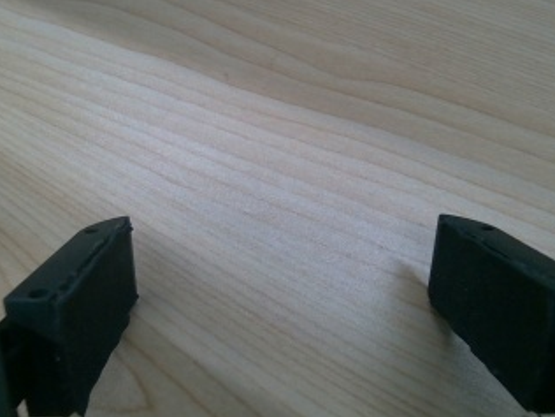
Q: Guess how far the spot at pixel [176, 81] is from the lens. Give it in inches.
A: The depth is 5.4 inches.
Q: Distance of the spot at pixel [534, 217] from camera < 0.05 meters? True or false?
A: false
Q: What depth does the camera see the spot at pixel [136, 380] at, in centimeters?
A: About 9.1 centimeters.
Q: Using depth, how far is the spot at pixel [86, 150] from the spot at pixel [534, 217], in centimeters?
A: They're about 14.1 centimeters apart.
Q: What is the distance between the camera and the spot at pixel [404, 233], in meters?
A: I'd say 0.114 meters.
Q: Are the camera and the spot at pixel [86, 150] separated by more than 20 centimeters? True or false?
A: false
